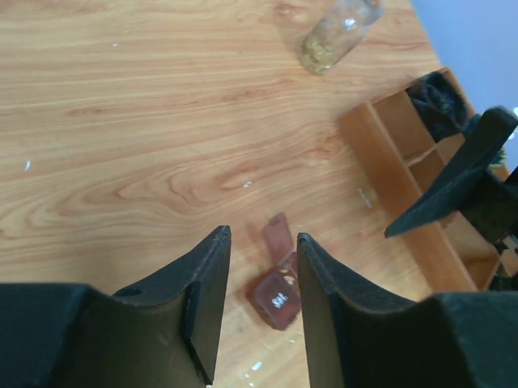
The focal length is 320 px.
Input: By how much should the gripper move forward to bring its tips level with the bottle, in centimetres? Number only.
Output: 27.6
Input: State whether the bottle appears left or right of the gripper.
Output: right
